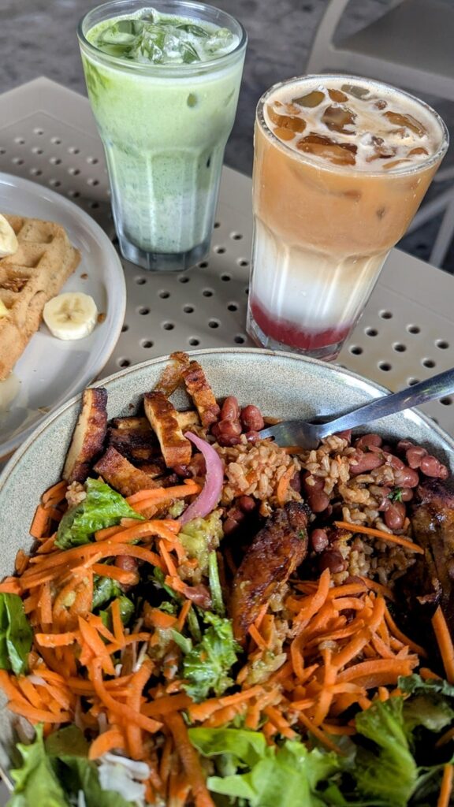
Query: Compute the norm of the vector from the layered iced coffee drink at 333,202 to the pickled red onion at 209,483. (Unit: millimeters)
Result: 144
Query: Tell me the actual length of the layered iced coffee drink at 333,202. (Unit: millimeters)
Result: 138
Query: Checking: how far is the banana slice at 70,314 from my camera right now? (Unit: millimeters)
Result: 511
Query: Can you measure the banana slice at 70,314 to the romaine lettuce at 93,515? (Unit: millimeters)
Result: 155
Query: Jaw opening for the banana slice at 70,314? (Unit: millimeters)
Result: 30
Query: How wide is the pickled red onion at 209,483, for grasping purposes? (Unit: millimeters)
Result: 7
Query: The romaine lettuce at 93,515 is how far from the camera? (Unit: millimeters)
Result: 394
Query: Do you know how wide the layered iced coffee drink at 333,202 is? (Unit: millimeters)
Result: 79
